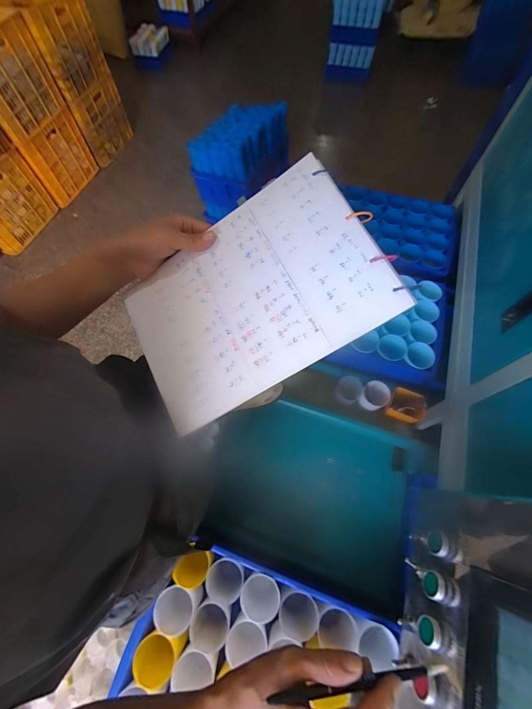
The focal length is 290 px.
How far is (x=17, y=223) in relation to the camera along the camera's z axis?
2013 millimetres

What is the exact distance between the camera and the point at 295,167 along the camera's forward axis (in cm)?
33.1

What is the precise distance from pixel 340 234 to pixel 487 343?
19.99 inches

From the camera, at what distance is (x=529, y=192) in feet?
1.809

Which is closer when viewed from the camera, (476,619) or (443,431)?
(476,619)

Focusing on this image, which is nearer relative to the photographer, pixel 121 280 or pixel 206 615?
pixel 121 280

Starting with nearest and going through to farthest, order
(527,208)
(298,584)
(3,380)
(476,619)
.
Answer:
(3,380), (476,619), (298,584), (527,208)

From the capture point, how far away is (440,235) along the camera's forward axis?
32.89 inches

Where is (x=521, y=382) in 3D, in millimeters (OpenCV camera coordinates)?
(357, 39, 406)

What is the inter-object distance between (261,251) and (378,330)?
1.489ft

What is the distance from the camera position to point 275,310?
32.3 cm

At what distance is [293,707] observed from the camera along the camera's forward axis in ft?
0.737

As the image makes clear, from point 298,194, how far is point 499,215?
55.3 cm

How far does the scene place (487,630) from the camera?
0.281 meters

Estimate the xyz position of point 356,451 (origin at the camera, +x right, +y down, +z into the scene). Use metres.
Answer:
(0.210, 0.225, 0.676)

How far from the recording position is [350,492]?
2.113 feet

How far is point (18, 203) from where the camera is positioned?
199.2 cm

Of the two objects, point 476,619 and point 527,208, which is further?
point 527,208

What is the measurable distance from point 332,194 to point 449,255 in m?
0.662

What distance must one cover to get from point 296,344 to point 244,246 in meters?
0.132

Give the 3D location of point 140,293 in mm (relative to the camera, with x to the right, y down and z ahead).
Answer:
(-167, -81, 386)

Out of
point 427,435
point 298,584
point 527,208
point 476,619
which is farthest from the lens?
point 427,435

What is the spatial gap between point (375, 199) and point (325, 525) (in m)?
0.921
